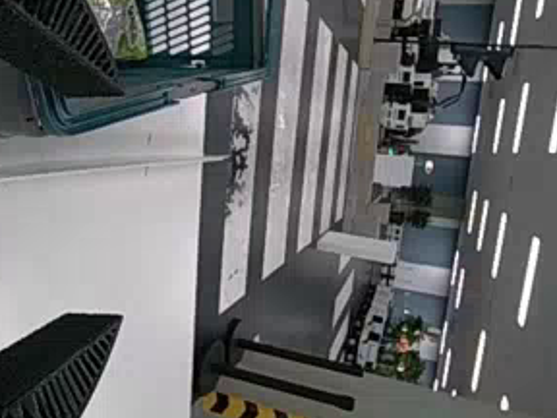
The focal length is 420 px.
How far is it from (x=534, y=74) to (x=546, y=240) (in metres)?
3.303

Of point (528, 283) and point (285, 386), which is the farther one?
point (528, 283)

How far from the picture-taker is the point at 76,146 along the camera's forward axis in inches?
16.89

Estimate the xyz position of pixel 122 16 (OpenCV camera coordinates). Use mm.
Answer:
(-149, -185, 396)

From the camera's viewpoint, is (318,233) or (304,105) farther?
(318,233)

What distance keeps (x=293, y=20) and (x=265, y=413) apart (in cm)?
272.3

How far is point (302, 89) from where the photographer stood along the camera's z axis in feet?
11.968

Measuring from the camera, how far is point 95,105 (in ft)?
0.732

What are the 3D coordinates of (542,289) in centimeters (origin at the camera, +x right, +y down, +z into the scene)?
(325.2, 99.1, 518.4)

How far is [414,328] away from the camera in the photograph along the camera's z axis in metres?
10.118

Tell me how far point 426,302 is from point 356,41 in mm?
9860

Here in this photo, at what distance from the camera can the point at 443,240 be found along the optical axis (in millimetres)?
12932

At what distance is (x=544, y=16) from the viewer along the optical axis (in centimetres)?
677.0

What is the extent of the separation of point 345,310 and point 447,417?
5885 mm

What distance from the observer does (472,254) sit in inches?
413.23

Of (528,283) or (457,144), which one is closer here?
(528,283)

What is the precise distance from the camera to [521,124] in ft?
24.670

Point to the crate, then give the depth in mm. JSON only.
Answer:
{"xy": [153, 91], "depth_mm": 271}
